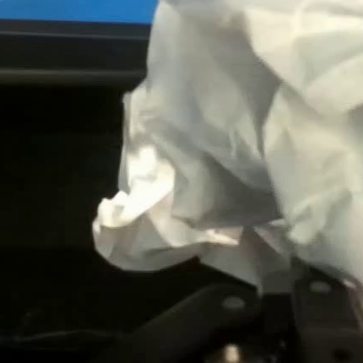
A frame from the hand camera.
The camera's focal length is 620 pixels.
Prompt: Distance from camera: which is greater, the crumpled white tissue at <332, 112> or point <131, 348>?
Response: The crumpled white tissue at <332, 112>.

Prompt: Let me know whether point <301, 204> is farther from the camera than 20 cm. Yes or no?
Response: No.

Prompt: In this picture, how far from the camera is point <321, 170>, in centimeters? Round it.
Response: 13 cm.

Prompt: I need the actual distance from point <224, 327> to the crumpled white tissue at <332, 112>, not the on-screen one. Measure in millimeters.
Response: 50 mm.

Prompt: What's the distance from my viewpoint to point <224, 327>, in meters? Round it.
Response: 0.11 m.

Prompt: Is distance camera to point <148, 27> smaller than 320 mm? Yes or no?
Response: Yes.

